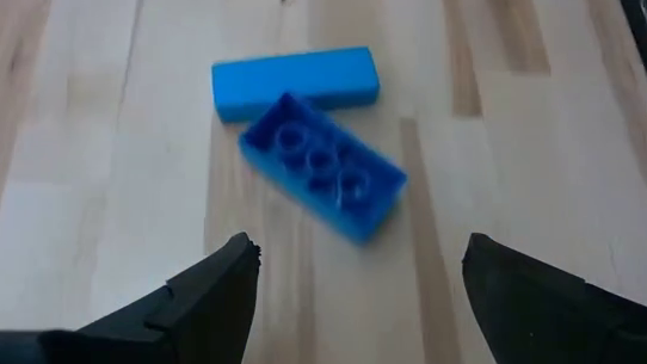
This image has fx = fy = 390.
From the wrist cam's viewpoint, getting the tool on the long blue block at (332,76) means going up.
The glossy blue moulded plastic brick at (345,182) lies ahead of the gripper tips, along the gripper axis, by 5.2 cm.
Relative to where the gripper currently aims, the glossy blue moulded plastic brick at (345,182) lies 0.1 cm left and 0.4 cm up.
